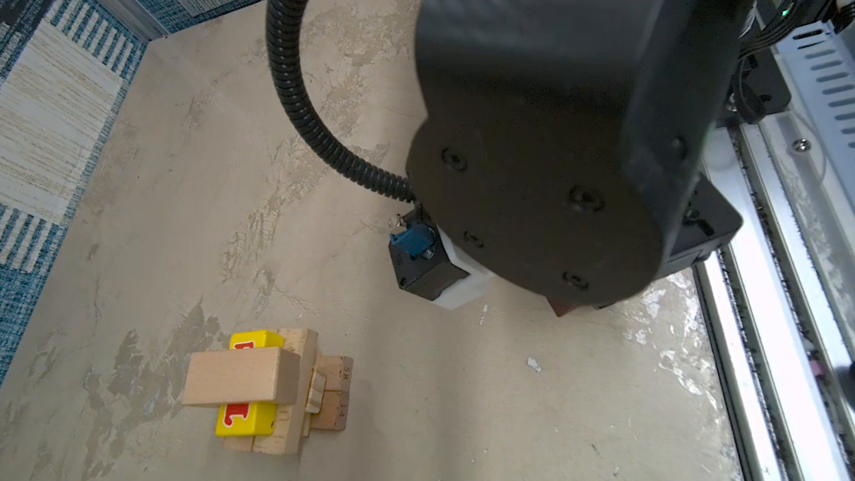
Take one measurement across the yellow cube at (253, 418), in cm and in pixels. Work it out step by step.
Actual span: about 3.4 cm
Edge pixels: (218, 420), (275, 418)
Span in the image = sqrt((275 - 218)^2 + (420 - 418)^2) = 57 px
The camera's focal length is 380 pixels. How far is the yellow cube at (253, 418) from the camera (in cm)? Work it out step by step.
Distance from the camera = focal length * actual span / span in the image = 380 * 3.4 / 57 = 22.7 cm
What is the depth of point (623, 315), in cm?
26.1
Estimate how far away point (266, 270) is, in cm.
37.6
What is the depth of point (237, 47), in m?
0.550
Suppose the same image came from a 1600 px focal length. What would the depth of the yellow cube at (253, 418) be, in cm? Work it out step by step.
Distance from the camera = focal length * actual span / span in the image = 1600 * 3.4 / 57 = 95.4 cm
